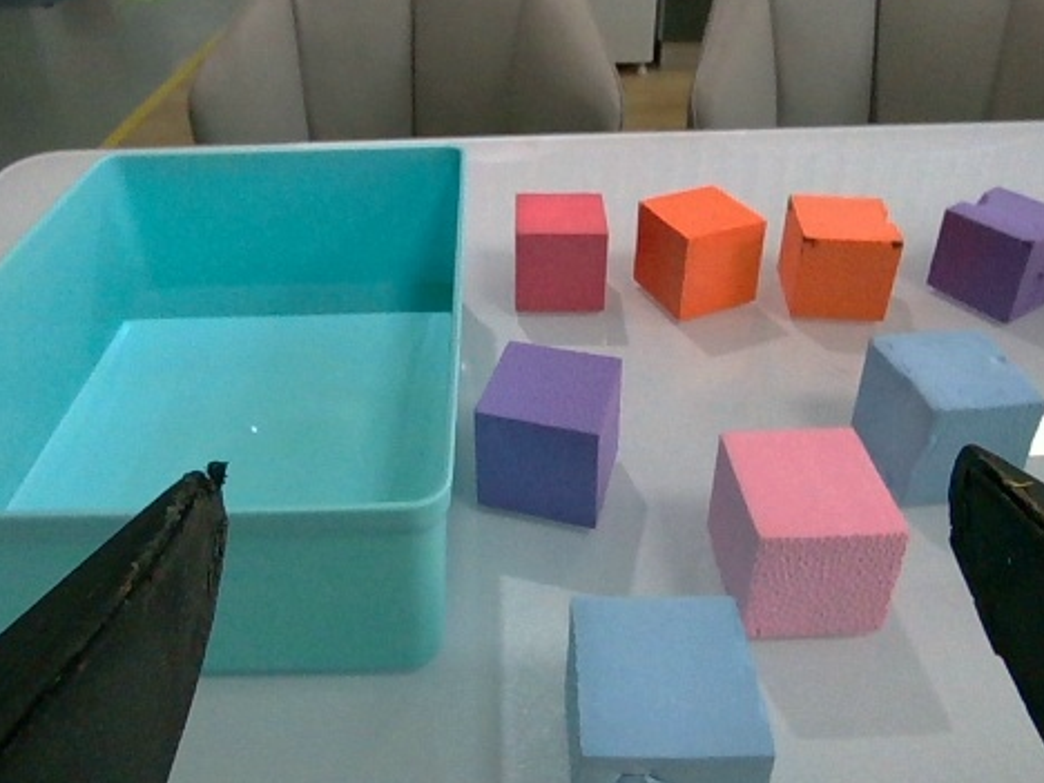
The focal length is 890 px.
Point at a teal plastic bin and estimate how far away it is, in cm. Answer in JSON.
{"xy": [250, 311], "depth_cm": 60.3}
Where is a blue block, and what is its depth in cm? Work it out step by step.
Position in the image: (668, 712)
Edges: (567, 693), (759, 693)
Size in the image = 759 - 567 = 192 px
True size ≈ 6.2 cm
Depth = focal length × true size / size in the image = 890 × 6.2 / 192 = 28.7 cm
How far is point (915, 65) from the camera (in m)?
1.02
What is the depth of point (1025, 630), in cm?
8.7
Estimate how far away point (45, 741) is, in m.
0.07
